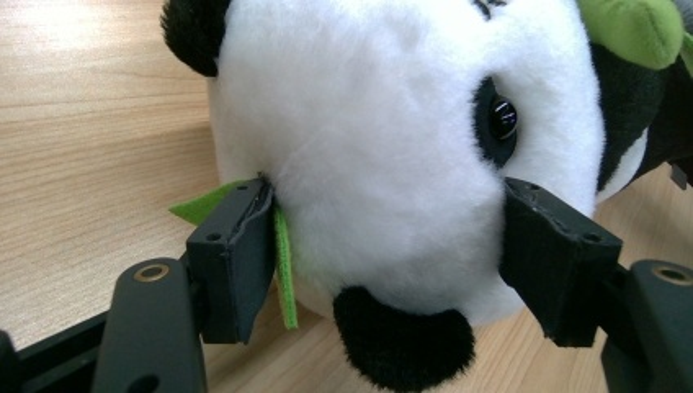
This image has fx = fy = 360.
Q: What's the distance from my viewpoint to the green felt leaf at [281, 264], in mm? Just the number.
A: 91
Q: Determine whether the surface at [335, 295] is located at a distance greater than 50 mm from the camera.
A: yes
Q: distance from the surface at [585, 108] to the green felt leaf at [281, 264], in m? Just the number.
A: 0.095
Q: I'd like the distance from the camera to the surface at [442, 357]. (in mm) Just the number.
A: 93
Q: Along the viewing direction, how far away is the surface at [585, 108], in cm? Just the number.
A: 10.0
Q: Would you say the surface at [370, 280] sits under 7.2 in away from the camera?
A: yes
